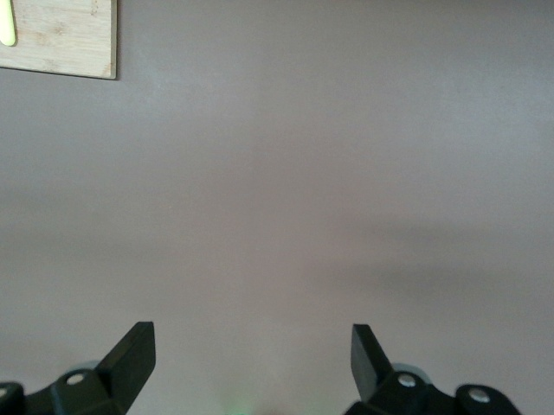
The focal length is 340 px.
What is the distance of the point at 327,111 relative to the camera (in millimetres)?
545

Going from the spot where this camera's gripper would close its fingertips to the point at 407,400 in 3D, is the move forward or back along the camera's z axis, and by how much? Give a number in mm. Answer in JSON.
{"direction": "back", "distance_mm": 69}

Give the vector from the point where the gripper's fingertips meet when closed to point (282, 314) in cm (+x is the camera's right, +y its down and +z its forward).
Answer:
(1.7, 13.7, 46.0)

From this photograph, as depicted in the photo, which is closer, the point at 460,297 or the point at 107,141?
the point at 107,141

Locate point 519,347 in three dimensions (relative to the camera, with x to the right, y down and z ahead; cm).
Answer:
(45.1, 26.1, 62.1)

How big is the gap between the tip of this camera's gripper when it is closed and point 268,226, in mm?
426

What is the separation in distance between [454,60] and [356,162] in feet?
0.71

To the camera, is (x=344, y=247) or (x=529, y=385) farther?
(x=529, y=385)

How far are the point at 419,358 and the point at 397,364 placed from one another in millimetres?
45

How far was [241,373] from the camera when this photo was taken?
654mm

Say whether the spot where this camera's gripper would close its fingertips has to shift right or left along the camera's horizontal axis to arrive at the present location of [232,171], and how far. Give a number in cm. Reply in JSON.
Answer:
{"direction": "left", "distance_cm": 6.9}

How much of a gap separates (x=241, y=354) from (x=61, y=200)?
436 millimetres

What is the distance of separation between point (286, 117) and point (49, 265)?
51.5 centimetres

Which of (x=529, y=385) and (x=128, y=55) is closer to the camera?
(x=128, y=55)

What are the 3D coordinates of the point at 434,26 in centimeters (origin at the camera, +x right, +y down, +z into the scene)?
(23.9, -28.2, 51.2)

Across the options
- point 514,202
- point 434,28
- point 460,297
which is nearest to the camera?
point 434,28

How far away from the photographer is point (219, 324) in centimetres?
63.3

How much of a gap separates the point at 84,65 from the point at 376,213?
0.54 metres

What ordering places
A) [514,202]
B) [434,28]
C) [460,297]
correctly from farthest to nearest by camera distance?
[460,297]
[514,202]
[434,28]

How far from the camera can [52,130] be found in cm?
56.5

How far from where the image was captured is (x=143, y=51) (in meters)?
0.53

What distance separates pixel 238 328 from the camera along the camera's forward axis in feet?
2.08

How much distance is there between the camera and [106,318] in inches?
25.12

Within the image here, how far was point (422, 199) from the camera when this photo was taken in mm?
569

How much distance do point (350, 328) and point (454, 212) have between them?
28.0 cm

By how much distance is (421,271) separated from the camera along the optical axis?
59.6 cm

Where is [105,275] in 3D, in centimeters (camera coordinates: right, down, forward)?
(-32.4, 12.4, 61.9)
